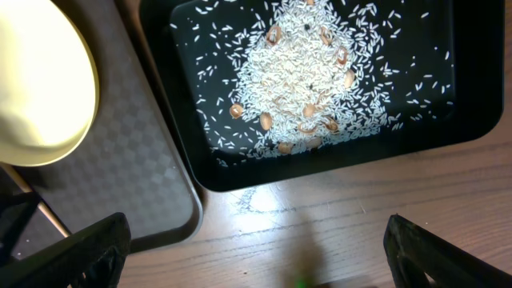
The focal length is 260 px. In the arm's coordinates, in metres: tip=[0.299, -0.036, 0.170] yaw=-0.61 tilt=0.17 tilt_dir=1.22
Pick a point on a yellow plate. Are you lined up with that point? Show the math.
Yellow plate: pixel (49, 75)
Where the gripper would land: (262, 131)
Offset right in the picture ~ -0.220 m
Offset up in the picture ~ 0.055 m
Picture right, in the arm's axes = (cos(yaw), sin(yaw)) = (cos(-0.61), sin(-0.61)) = (0.820, -0.573)
Picture up, in the arm's axes = (-sin(yaw), cos(yaw)) = (0.573, 0.820)
Move = offset right * picture right + offset up * picture up = -0.220 * (0.820, -0.573) + 0.055 * (0.573, 0.820) = (-0.149, 0.171) m
New position = tip + move = (0.299, -0.036) + (-0.149, 0.171) = (0.150, 0.135) m
Length of the move = sqrt((-0.149)**2 + 0.171**2) = 0.227 m
Lined up (within 0.02 m)? 0.227 >= 0.02, so no
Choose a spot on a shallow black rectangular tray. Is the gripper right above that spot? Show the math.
Shallow black rectangular tray: pixel (474, 23)
Where the gripper would land: (262, 131)
Offset right in the picture ~ 0.174 m
Offset up in the picture ~ 0.100 m
Picture right, in the arm's axes = (cos(yaw), sin(yaw)) = (cos(-0.61), sin(-0.61)) = (0.820, -0.573)
Picture up, in the arm's axes = (-sin(yaw), cos(yaw)) = (0.573, 0.820)
Move = offset right * picture right + offset up * picture up = 0.174 * (0.820, -0.573) + 0.100 * (0.573, 0.820) = (0.200, -0.018) m
New position = tip + move = (0.299, -0.036) + (0.200, -0.018) = (0.499, -0.054) m
Length of the move = sqrt(0.200**2 + (-0.018)**2) = 0.201 m
Lined up (within 0.02 m)? 0.201 >= 0.02, so no
